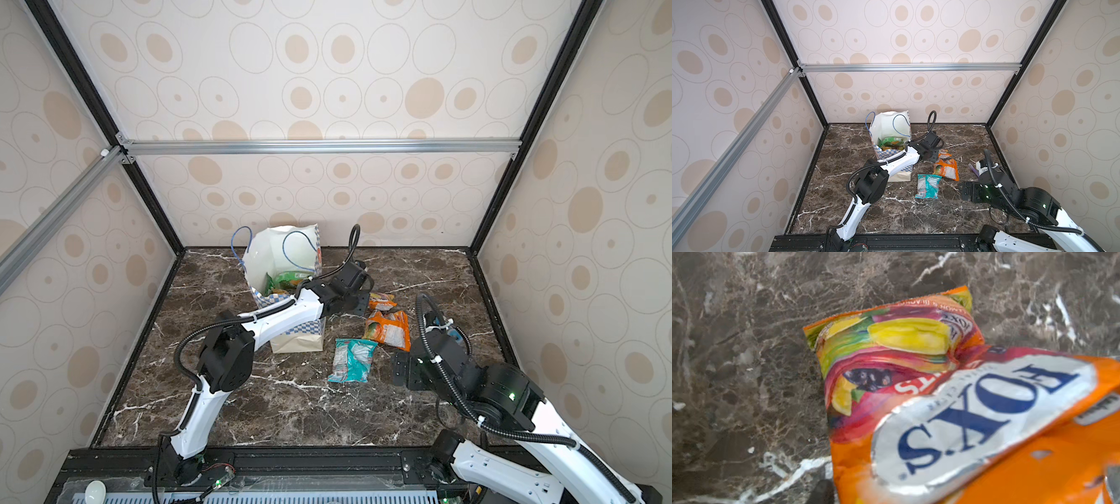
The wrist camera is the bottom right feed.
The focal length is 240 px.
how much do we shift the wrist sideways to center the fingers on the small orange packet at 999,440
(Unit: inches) Should be 1.5 inches to the right.
